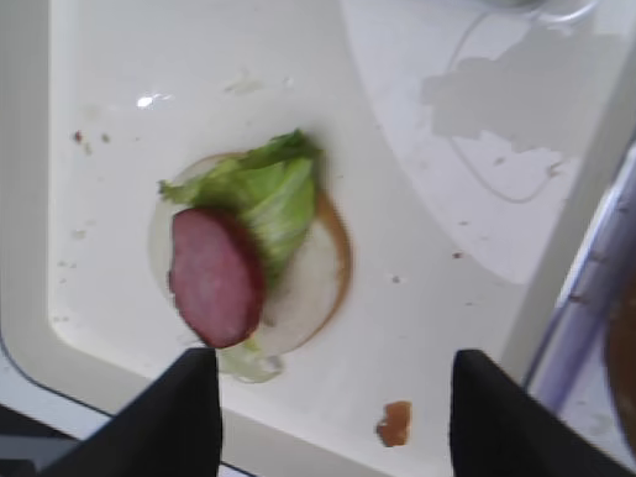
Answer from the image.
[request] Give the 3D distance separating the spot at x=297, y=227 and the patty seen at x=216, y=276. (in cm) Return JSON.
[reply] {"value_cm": 3.7}
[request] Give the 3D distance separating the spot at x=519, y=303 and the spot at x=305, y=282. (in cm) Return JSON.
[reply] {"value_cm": 8.8}
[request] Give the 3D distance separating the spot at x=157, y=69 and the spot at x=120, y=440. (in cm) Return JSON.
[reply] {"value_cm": 20.5}
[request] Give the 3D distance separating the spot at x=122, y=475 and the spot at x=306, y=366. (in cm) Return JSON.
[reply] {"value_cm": 21.8}
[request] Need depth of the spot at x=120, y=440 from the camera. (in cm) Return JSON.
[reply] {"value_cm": 8.5}
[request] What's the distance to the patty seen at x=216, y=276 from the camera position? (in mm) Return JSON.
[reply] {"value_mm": 240}
